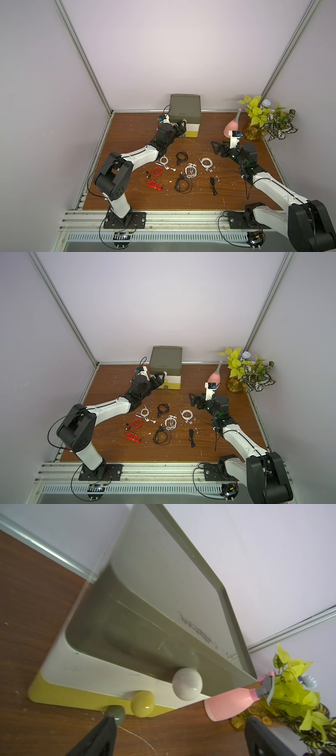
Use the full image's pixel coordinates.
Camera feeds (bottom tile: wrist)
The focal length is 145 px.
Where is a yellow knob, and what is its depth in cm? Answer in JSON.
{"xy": [142, 703], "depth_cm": 16.5}
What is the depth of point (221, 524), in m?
0.289
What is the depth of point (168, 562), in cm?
14.7
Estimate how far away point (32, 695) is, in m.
0.170
